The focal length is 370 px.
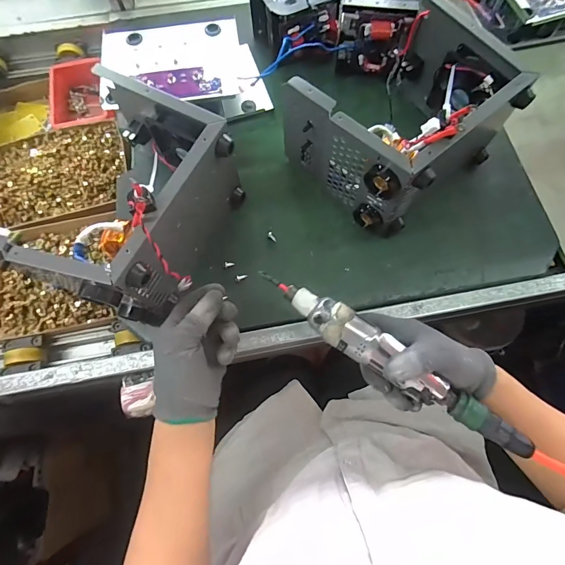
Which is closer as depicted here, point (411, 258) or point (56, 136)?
point (411, 258)

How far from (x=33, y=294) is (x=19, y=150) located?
260 millimetres

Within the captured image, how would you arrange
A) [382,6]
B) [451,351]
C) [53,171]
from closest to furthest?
1. [451,351]
2. [382,6]
3. [53,171]

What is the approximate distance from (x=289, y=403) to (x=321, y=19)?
57.8 centimetres

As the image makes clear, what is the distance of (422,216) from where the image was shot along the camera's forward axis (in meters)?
0.50

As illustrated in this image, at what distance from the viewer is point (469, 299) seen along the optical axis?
478mm

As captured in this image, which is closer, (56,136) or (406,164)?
(406,164)

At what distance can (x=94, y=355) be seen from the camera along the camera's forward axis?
0.54 metres

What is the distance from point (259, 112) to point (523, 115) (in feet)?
1.41

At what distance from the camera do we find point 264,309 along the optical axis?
496 mm

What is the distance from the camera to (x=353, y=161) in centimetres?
41.0

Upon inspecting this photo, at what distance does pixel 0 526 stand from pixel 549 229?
1.14 m

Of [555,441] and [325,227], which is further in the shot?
[325,227]

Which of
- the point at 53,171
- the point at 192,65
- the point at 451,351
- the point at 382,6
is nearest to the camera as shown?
the point at 451,351

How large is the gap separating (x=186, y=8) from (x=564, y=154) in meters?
0.71

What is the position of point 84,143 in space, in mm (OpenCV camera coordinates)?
(-327, -234, 600)

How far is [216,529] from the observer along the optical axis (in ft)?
1.54

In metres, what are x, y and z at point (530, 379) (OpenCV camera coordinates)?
(0.752, 0.286, 1.141)

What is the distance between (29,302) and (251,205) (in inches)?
13.13

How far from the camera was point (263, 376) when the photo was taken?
2.223ft

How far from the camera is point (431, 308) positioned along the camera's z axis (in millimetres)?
478

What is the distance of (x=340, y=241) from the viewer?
497mm

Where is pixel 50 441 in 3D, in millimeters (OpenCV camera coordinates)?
(-451, 304, 762)
